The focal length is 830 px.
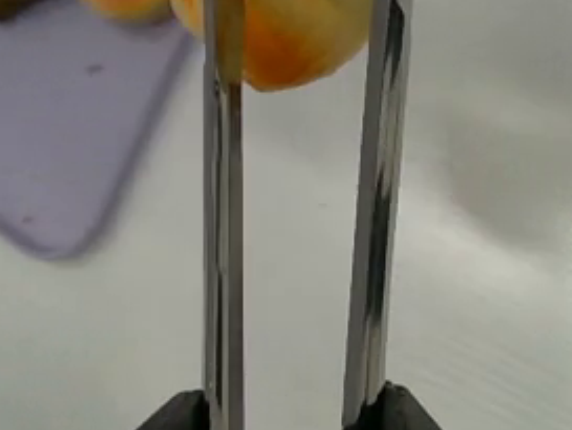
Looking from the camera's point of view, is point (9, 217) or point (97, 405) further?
point (9, 217)

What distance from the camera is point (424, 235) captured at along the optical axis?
321mm

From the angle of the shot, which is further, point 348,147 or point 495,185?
point 348,147

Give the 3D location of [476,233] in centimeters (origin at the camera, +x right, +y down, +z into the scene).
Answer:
(7.2, 0.7, 31.1)

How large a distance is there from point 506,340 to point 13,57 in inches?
12.02

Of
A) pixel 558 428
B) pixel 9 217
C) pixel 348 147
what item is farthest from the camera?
pixel 9 217

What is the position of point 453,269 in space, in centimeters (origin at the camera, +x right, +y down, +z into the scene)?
(6.4, 2.1, 31.3)

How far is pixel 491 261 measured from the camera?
0.305 meters

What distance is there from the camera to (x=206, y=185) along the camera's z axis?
14.82 inches

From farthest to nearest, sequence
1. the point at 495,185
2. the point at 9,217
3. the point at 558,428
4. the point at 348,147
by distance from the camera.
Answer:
the point at 9,217, the point at 348,147, the point at 495,185, the point at 558,428

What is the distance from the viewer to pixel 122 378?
382 mm

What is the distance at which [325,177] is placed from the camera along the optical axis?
349 mm

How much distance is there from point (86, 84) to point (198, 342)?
0.148 meters

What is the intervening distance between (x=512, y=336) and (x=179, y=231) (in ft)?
0.527

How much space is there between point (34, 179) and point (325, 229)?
0.171 meters

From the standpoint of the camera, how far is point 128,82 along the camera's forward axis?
412 millimetres

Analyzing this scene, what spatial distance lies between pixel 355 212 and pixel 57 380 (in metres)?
0.173

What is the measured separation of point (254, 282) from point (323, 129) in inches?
2.79

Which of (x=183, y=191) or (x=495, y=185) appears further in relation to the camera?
(x=183, y=191)

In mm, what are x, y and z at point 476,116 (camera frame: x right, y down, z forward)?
(73, -37, 321)

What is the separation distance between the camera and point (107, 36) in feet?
1.395

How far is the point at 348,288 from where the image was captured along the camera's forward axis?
333 millimetres

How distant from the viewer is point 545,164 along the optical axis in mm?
303
